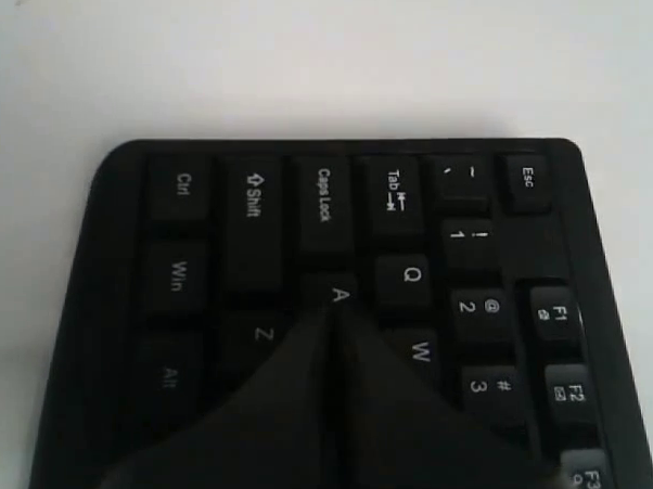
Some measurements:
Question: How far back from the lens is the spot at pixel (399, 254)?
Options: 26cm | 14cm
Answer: 14cm

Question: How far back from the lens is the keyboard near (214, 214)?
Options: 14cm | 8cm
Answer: 14cm

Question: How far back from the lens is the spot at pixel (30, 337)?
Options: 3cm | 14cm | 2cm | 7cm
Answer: 14cm

